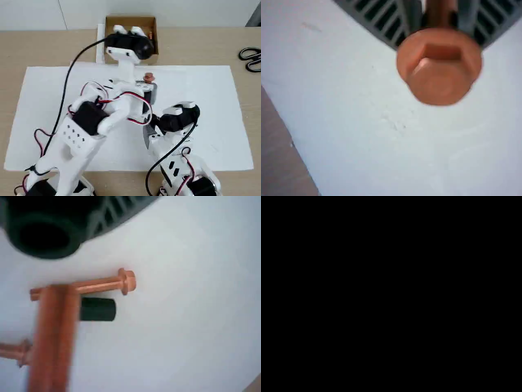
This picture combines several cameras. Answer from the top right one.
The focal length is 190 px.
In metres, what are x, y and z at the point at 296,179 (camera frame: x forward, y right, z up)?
(0.252, -0.122, -0.113)

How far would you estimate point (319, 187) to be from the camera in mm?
255

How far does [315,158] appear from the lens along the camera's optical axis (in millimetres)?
260

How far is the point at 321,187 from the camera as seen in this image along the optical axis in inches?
10.08

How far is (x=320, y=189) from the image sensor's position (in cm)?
25.5

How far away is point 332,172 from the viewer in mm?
264

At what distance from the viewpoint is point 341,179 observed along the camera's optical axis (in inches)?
10.48

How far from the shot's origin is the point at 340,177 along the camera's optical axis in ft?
0.874

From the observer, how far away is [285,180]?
0.247 meters

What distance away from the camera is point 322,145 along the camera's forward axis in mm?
262
